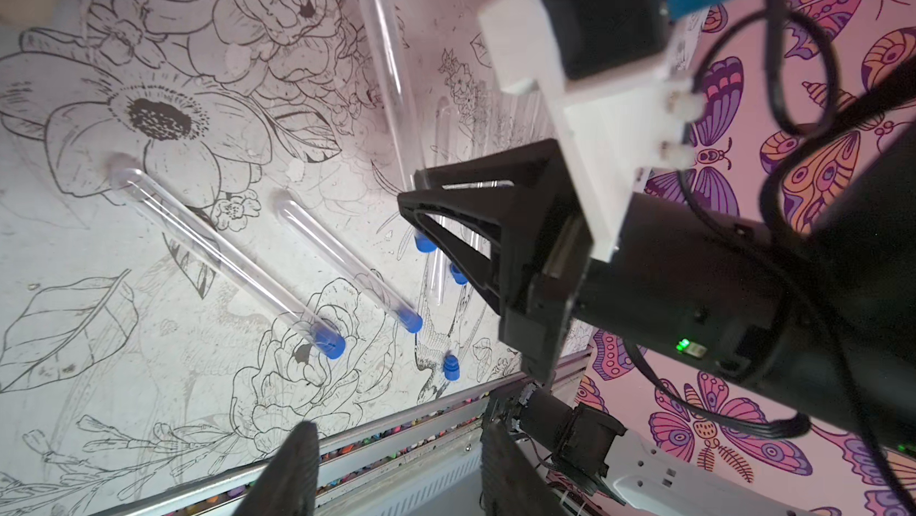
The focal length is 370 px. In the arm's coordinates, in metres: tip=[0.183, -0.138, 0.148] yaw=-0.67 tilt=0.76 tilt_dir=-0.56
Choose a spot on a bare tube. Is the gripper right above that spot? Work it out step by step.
Bare tube: at (130, 180)
Where the gripper would land: (404, 444)
Gap right in the picture ≈ -0.026 m
Gap up in the picture ≈ 0.044 m
Picture right, in the arm's axes = (cos(yaw), sin(yaw)) = (cos(-0.67), sin(-0.67)) = (0.784, -0.621)
Picture up, in the arm's axes = (-sin(yaw), cos(yaw)) = (0.621, 0.784)
Move = gap right × picture right + gap up × picture up = -0.026 × (0.784, -0.621) + 0.044 × (0.621, 0.784) = (0.007, 0.051) m
New position = tip + move = (0.183, -0.138) + (0.007, 0.051) = (0.190, -0.087) m
Distance to move = √(0.007² + 0.051²) = 0.051 m
Lined up (within 0.02 m)? 0.051 ≥ 0.02, so no
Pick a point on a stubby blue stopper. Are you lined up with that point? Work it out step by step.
Stubby blue stopper: at (452, 373)
Where the gripper would land: (404, 444)
Gap right in the picture ≈ 0.187 m
Gap up in the picture ≈ -0.177 m, after correcting for the viewing angle (in raw pixels, the point is above the landing spot)
Picture right, in the arm's axes = (cos(yaw), sin(yaw)) = (cos(-0.67), sin(-0.67)) = (0.784, -0.621)
Picture up, in the arm's axes = (-sin(yaw), cos(yaw)) = (0.621, 0.784)
Move = gap right × picture right + gap up × picture up = 0.187 × (0.784, -0.621) + (-0.177) × (0.621, 0.784) = (0.037, -0.255) m
New position = tip + move = (0.183, -0.138) + (0.037, -0.255) = (0.220, -0.393) m
Distance to move = √(0.037² + (-0.255)²) = 0.258 m
Lined up (within 0.02 m)? 0.258 ≥ 0.02, so no
